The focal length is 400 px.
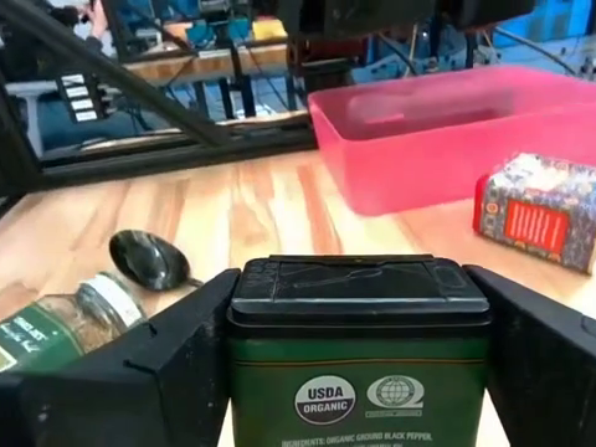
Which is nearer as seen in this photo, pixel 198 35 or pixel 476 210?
pixel 476 210

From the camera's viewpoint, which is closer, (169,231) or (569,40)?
(169,231)

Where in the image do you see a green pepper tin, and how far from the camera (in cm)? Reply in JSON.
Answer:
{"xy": [358, 361], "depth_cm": 8.2}

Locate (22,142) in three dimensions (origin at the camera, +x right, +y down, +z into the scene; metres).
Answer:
(-0.295, -0.087, 0.450)

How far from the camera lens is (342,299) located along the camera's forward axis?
8.3cm

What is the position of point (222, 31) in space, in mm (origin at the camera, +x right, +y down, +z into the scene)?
(-268, -690, 1467)

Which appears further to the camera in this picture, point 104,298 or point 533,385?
point 104,298

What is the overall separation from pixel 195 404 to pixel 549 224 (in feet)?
0.80

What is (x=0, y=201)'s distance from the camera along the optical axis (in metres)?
0.45

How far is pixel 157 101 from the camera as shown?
17.11 inches

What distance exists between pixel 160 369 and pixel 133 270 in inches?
9.05

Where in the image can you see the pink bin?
(473, 124)

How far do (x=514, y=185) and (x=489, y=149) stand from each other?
0.07 metres

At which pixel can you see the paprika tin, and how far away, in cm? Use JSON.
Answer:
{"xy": [554, 211], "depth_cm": 23.5}

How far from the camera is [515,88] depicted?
460 mm

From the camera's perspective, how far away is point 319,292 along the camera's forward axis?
8.6cm

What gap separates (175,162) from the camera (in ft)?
1.55

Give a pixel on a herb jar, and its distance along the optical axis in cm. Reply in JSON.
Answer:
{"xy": [32, 324], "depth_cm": 19.9}

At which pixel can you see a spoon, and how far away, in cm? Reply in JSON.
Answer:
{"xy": [148, 260], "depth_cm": 27.6}

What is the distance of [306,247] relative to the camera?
304mm

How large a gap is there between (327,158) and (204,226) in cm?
14.0

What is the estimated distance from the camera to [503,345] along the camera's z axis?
8.5 cm
